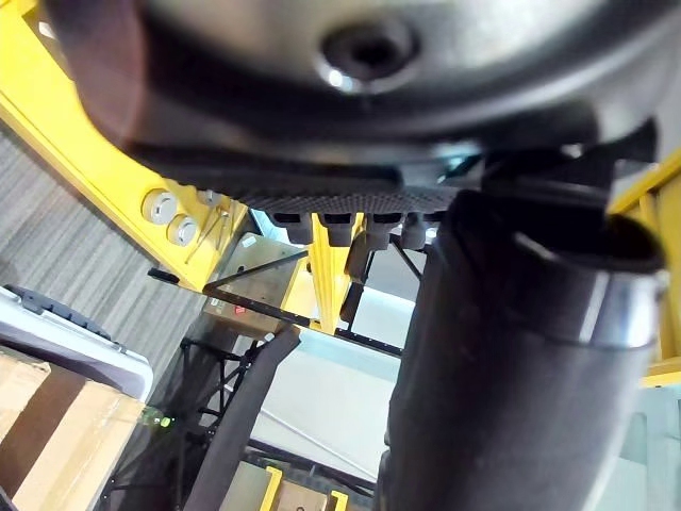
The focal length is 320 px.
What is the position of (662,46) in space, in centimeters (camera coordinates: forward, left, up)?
(3.8, -3.7, 2.9)

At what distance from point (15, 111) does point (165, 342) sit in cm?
123.0

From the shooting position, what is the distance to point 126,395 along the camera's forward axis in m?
0.48

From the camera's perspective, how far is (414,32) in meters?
0.04

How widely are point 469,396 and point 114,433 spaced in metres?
0.60

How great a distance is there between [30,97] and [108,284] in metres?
0.74

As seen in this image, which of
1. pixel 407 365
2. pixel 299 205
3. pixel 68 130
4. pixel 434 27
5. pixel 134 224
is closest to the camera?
pixel 434 27

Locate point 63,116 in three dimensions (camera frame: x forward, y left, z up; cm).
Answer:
(57.6, 53.2, 30.1)

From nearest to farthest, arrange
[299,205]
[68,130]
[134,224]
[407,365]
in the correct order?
[407,365]
[299,205]
[68,130]
[134,224]

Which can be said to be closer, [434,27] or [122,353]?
[434,27]

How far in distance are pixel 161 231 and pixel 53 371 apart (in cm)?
62.4

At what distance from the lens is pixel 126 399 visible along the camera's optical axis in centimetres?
47.8

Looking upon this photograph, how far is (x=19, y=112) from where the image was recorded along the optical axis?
1.667 feet

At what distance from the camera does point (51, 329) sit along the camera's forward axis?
13.74 inches

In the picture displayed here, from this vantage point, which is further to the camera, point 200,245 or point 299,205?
point 200,245

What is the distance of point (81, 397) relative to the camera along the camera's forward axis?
392mm

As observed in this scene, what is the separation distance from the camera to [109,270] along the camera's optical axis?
1.09 meters

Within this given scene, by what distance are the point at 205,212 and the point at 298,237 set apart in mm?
1110

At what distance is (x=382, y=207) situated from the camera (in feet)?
0.27

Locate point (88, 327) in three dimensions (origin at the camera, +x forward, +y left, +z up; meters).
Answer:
(0.436, 0.359, -0.062)

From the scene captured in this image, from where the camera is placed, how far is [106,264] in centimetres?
107.0

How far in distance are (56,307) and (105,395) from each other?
0.435 feet

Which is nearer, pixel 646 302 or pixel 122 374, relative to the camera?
pixel 646 302
